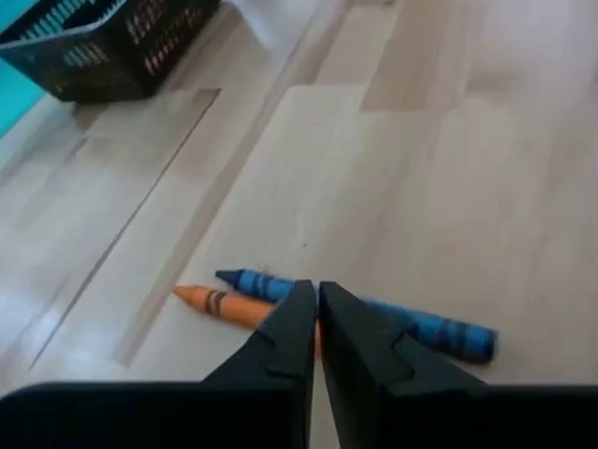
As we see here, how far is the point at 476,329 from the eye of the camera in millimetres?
108

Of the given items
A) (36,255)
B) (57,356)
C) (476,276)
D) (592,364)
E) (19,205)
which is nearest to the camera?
(592,364)

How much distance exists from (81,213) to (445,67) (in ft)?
0.620

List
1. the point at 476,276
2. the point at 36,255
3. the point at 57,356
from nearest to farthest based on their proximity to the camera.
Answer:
the point at 476,276, the point at 57,356, the point at 36,255

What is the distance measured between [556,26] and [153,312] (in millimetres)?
209

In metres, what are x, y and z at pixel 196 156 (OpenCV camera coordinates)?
(-0.052, -0.034, 0.200)

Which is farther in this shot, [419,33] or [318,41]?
[318,41]

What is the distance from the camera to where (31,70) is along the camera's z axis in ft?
0.810

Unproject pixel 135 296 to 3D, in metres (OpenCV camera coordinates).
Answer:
(-0.065, 0.028, 0.156)

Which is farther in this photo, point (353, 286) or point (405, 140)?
point (405, 140)

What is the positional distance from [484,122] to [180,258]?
0.131 metres

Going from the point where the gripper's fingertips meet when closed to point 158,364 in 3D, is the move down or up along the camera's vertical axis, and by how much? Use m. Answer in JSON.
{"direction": "down", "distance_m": 0.028}

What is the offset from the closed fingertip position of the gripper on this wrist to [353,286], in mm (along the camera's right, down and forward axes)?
(13, 0, 23)

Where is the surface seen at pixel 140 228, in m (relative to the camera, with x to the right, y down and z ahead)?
(-0.072, 0.002, 0.179)

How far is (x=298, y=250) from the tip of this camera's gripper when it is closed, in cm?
4.0

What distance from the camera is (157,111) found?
0.238 metres

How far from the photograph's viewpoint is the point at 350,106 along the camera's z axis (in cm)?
18.9

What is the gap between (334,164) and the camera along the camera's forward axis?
170 mm

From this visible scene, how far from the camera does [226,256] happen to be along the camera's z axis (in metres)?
0.156

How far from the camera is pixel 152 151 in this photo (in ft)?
0.703

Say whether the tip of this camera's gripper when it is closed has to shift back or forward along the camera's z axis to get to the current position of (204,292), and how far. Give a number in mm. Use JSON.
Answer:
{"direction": "forward", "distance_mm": 31}

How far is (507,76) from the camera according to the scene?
0.172 m

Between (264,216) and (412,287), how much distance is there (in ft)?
0.213

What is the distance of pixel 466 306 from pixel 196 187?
4.88 inches

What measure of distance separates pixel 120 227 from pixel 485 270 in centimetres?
15.2

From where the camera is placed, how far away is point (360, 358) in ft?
0.226

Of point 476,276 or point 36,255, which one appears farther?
point 36,255
